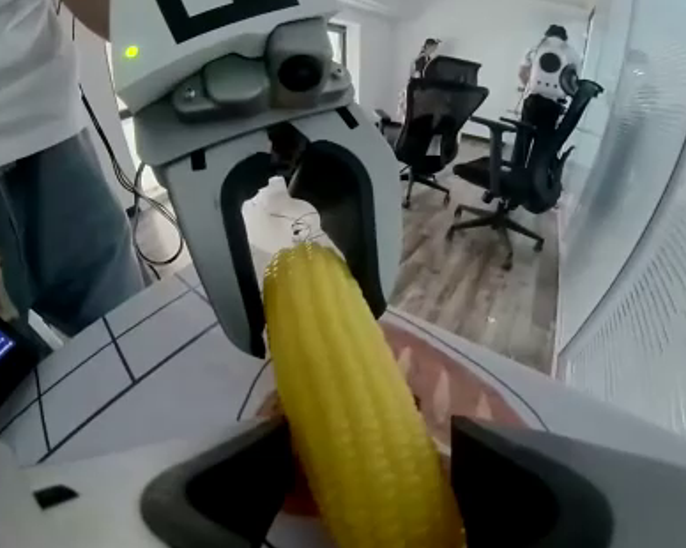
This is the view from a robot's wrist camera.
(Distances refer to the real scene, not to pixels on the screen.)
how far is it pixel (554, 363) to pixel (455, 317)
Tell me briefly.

Somewhere around 469 millimeters.

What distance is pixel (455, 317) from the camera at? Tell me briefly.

1091 millimeters or so.

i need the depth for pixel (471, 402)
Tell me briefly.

It's roughly 114 millimeters from the lens.

